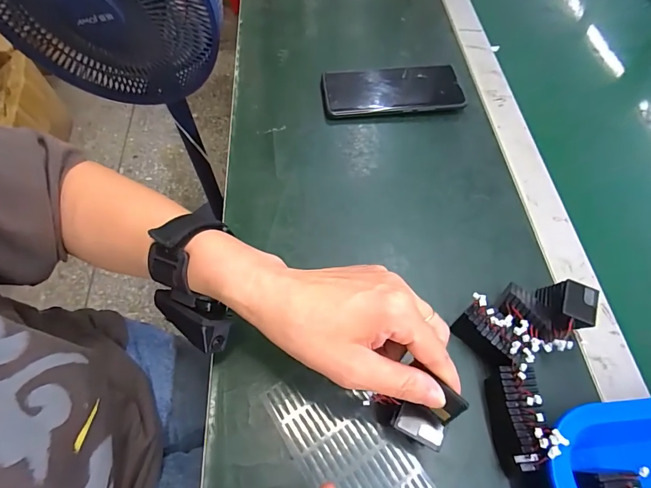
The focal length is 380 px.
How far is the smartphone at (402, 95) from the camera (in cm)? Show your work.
Edges: (322, 97), (461, 88)
Actual size across the line of sight ≈ 16.9 cm
Size in pixels = √((461 - 322)² + (97 - 88)²) = 139 px
Depth = focal length × actual size / size in pixels = 380 × 16.9 / 139 = 46.2 cm
